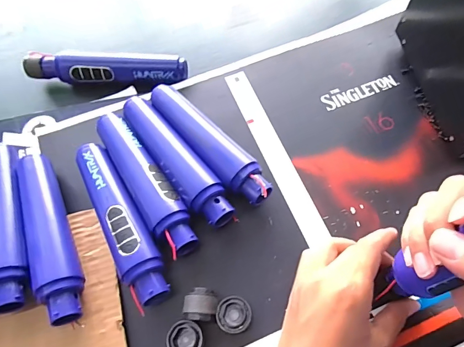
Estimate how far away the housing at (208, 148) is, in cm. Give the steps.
Endpoints: (155, 87), (265, 198)
Physical size: about 16.5 cm
Size in the image = sqrt((265 - 155)^2 + (198 - 87)^2) = 156 px
Focal length: about 350 px
Depth = focal length * physical size / size in the image = 350 * 16.5 / 156 = 37.0 cm
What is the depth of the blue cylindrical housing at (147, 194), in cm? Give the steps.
Endpoints: (105, 114), (188, 252)
Physical size: about 16.3 cm
Size in the image = sqrt((188 - 105)^2 + (252 - 114)^2) = 161 px
Depth = focal length * physical size / size in the image = 350 * 16.3 / 161 = 35.4 cm
